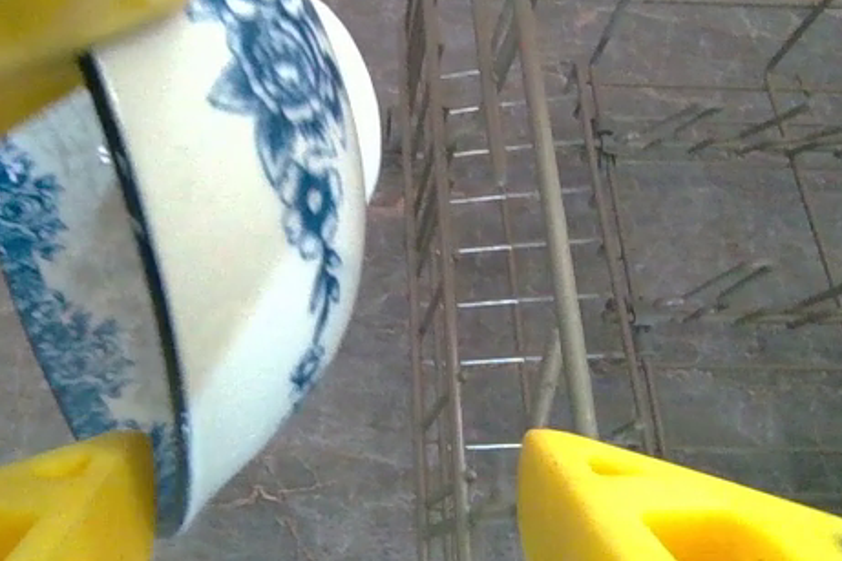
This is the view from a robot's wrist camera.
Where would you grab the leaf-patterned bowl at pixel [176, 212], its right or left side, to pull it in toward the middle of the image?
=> right
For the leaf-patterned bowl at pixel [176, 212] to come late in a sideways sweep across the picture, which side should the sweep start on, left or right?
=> right
